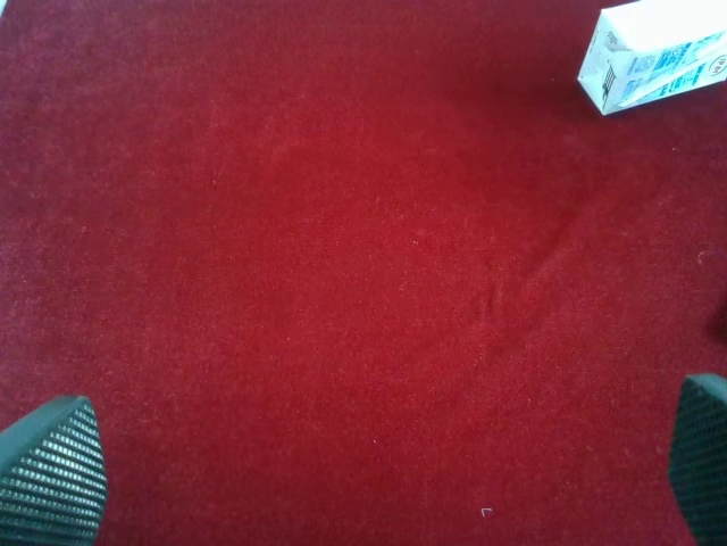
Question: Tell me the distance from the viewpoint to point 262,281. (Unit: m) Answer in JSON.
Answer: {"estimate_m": 0.42}

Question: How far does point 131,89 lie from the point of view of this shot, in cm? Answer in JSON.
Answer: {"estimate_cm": 50}

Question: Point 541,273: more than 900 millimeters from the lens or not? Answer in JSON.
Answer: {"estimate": false}

